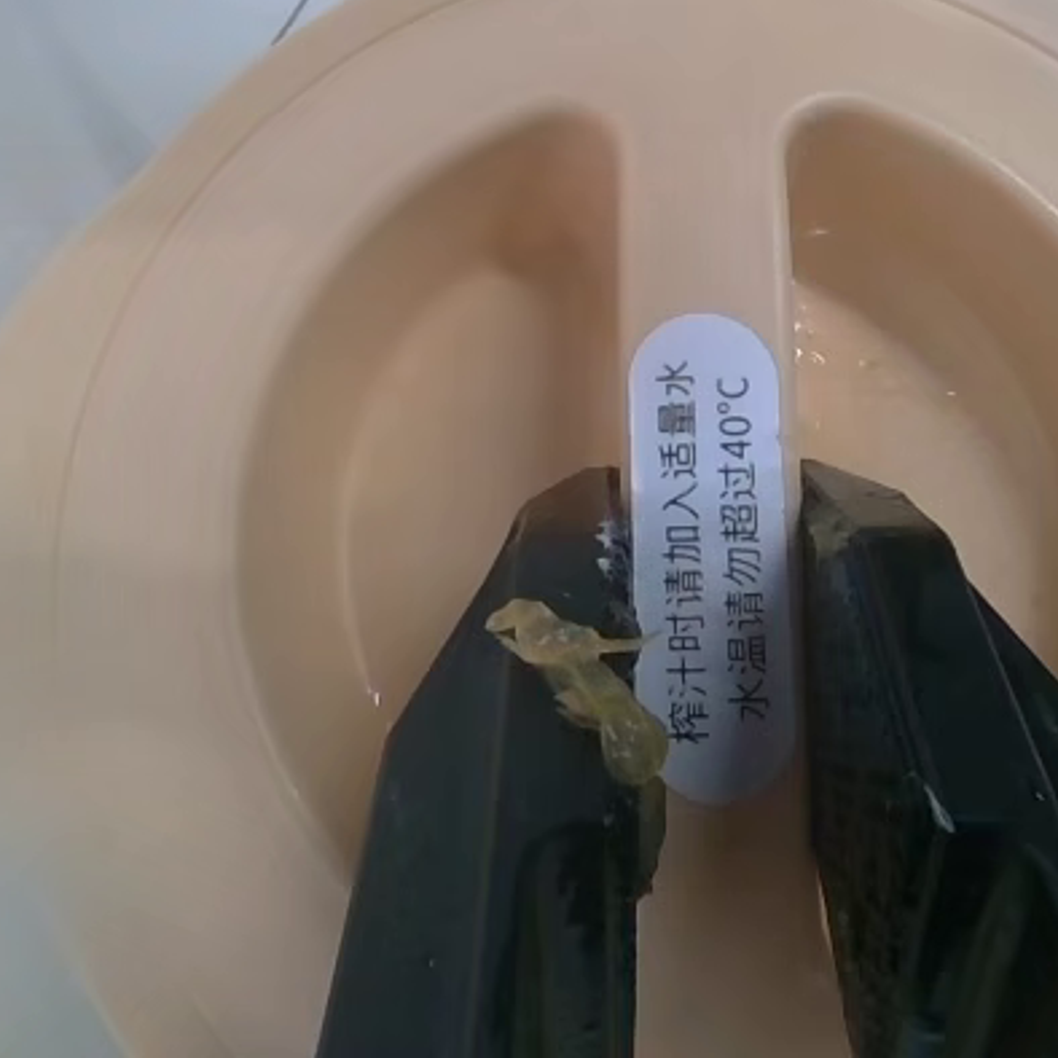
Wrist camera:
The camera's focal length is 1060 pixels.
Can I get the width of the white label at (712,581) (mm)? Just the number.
13
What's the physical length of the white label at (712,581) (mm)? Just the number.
43
